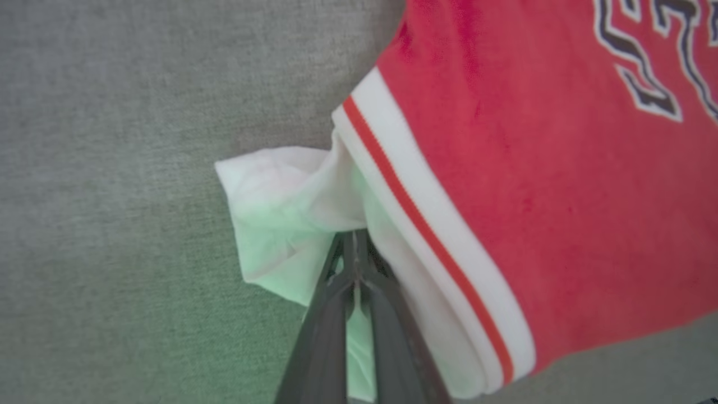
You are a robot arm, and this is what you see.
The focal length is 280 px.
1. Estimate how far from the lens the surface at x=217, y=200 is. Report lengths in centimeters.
10.9
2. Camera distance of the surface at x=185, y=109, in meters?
0.107
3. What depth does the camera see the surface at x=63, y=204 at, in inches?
4.1
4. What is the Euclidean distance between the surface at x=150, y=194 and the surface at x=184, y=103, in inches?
1.5
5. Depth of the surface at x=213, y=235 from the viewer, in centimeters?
11.0
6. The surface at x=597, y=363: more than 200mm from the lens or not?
no
